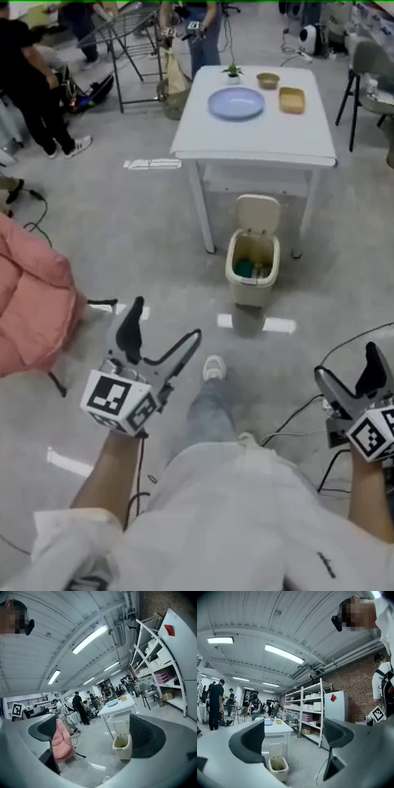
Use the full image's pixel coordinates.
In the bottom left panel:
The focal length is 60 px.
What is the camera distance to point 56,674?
81.87 inches

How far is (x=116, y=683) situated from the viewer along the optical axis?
16.420ft

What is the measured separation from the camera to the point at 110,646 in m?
2.50

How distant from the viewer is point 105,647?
2.40m

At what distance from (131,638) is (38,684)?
18.099 ft

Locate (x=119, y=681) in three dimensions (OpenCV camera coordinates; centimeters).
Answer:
(177.2, -69.7, 490.6)

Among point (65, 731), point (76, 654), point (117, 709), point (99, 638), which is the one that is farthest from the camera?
point (76, 654)

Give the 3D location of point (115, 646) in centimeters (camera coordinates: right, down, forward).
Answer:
(93.1, -219.0, 253.8)

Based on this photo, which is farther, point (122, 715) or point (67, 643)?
point (67, 643)

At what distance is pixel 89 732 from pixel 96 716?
1446 millimetres

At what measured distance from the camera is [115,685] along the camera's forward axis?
505.0cm

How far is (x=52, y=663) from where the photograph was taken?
164.2 cm

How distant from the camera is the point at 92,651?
2.35m

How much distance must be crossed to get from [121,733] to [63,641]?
103.99 inches

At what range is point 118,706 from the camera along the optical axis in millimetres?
955

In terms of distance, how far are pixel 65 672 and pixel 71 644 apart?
1847 mm

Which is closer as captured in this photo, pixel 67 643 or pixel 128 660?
pixel 67 643

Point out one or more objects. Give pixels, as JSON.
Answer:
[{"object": "bin", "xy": [122, 744]}]
